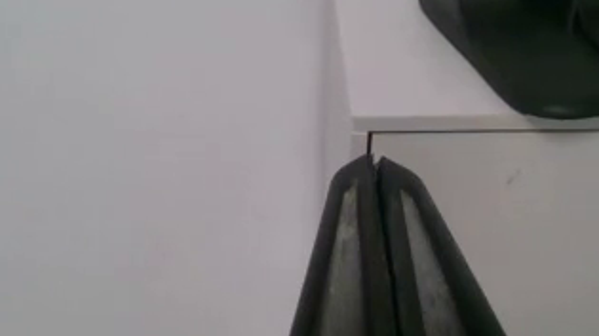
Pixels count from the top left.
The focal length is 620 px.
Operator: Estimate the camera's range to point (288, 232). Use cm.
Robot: 64.7
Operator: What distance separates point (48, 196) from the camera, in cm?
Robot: 61.9
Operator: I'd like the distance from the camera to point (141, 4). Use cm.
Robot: 51.8
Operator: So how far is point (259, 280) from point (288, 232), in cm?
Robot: 7.7
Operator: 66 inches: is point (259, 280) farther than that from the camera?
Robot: No
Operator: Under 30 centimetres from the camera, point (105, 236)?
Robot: No
